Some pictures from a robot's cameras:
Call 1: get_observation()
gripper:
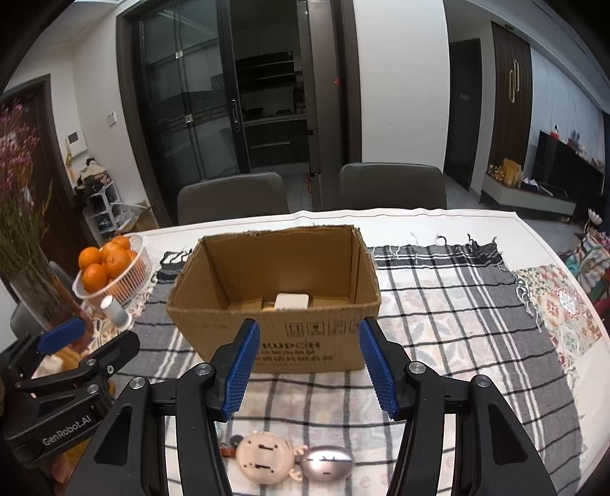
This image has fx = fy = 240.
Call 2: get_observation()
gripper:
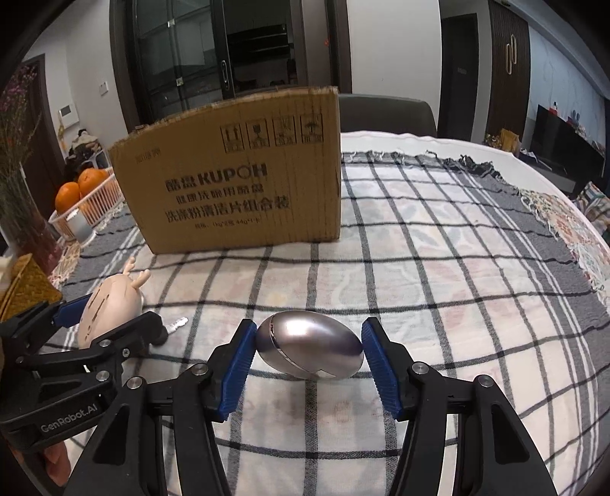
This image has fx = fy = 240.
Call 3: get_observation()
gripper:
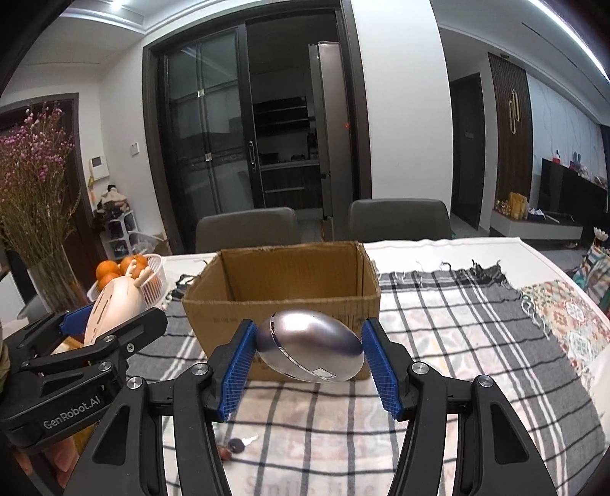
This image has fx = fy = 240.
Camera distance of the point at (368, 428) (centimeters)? approximately 23.2 cm
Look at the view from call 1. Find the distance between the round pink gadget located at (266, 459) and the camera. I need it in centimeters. approximately 19.1 cm
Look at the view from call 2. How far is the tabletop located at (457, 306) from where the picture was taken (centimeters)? approximately 18.0 cm
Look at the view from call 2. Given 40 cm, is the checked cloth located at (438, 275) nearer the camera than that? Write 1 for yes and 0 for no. 1
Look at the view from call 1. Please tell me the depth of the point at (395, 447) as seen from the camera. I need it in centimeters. approximately 21.3 cm
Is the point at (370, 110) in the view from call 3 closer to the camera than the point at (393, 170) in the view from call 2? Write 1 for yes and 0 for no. 0
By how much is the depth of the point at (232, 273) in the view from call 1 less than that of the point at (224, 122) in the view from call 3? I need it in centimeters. 95.7 cm
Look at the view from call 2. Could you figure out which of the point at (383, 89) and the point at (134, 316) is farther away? the point at (383, 89)
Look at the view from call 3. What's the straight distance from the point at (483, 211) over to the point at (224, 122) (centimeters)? approximately 294.5 cm
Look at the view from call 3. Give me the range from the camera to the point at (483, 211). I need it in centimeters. approximately 230.2 cm
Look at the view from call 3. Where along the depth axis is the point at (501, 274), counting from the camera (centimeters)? approximately 45.0 cm
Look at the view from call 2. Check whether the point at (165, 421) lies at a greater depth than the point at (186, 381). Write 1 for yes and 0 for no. 1
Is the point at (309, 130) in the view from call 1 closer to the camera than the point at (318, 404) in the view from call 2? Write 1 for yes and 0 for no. 0
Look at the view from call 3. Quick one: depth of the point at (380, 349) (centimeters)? approximately 9.0 cm
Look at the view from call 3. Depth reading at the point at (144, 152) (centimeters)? approximately 131.1 cm
